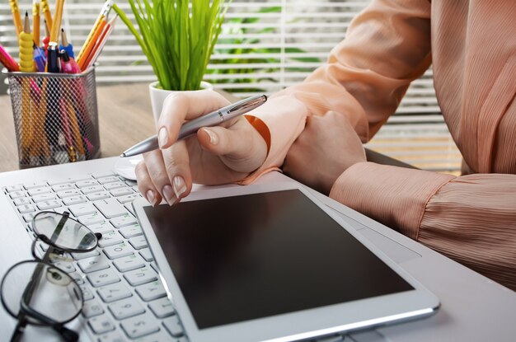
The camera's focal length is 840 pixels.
(1) What's the distance to the white ceramic pot from the camera position?
Solution: I'd say 92.5 centimeters.
(2) What's the depth to the metal pen near [201, 123]?
Solution: Depth: 72.9 centimeters.
(3) Quick one: depth of the sleeve cuff near [389, 194]?
Solution: About 76.2 centimeters from the camera.
(4) Give me the range from the camera to the eyeglasses lens near [64, 231].
Solution: It's 65.2 centimeters away.
(5) Tell me the distance from the viewpoint to point [141, 242].
Solution: That's 66.6 centimeters.
(6) For this image, is the camera closer to point [337, 87] or not, when compared with point [483, 116]? True or false?
Solution: False
(7) Does the camera see the wire mesh pencil holder at a greater distance than point [179, 263]? True or false?
Solution: True
